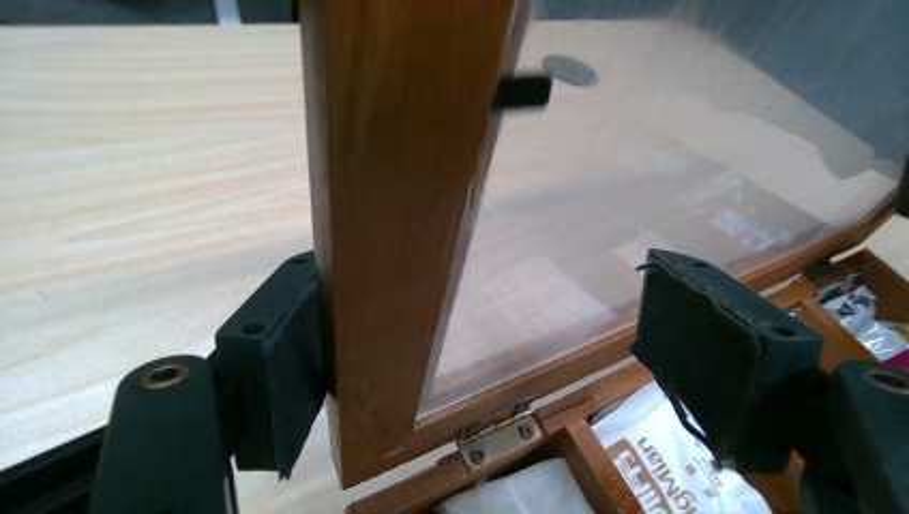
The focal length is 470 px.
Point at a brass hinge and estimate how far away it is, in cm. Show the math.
Position in the image: (507, 431)
Opposite edges: (461, 453), (532, 417)
Apparent size = √((532 − 461)² + (453 − 417)²) = 80 px
True size ≈ 2.3 cm
Depth = focal length × true size ÷ apparent size = 470 × 2.3 ÷ 80 = 13.5 cm
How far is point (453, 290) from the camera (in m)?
0.077
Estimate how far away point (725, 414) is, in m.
0.071
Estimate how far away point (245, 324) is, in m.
0.068
